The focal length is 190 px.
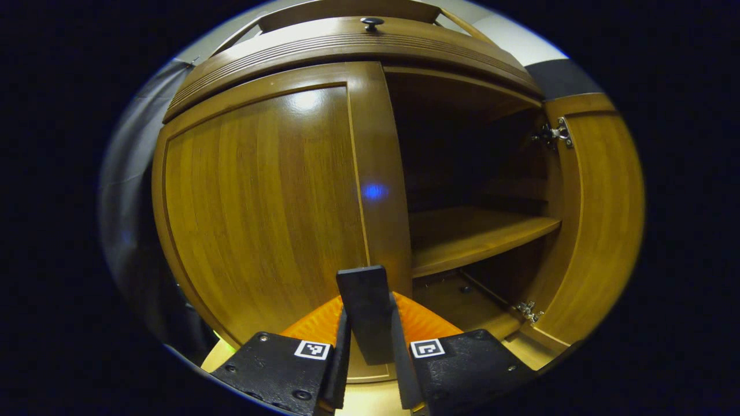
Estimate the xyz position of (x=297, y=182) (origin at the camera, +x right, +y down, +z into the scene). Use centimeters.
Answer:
(-5.4, -2.3, 12.8)

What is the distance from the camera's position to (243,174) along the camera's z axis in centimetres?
12.1

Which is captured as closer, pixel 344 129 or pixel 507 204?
pixel 344 129

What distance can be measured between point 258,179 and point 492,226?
10.94 inches

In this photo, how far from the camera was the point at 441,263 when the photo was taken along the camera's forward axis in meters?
0.145

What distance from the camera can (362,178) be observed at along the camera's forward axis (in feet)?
0.406

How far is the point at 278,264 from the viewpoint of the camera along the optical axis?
0.136 metres

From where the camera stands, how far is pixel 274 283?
138 millimetres

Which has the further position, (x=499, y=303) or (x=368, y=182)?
(x=499, y=303)

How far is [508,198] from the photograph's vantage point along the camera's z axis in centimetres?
29.5

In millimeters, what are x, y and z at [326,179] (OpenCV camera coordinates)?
(-32, -25, 130)

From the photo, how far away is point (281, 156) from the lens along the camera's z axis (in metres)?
0.123

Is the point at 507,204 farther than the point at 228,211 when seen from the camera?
Yes

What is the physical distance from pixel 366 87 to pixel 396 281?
17.4 centimetres

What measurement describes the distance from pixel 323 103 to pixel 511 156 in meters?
0.338

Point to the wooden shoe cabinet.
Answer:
(346, 43)

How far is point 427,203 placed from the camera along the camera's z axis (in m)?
0.471

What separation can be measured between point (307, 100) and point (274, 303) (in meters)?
0.209

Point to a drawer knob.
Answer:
(372, 22)

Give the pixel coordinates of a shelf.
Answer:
[468, 230]
